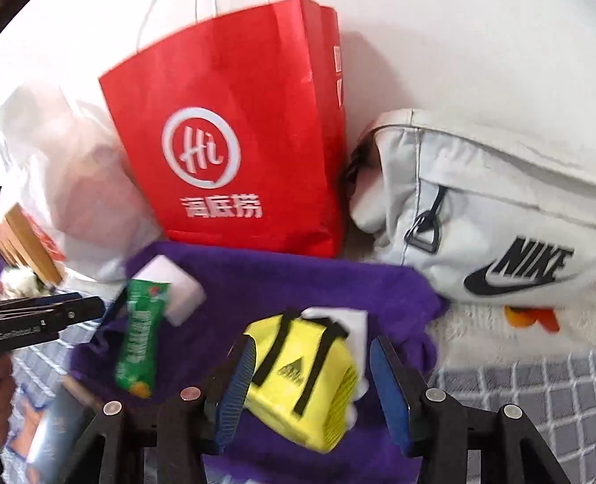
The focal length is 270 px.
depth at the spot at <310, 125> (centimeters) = 20
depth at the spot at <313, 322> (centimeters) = 19
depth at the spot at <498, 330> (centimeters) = 21
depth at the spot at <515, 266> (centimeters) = 19
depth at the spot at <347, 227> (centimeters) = 32
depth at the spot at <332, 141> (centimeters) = 23
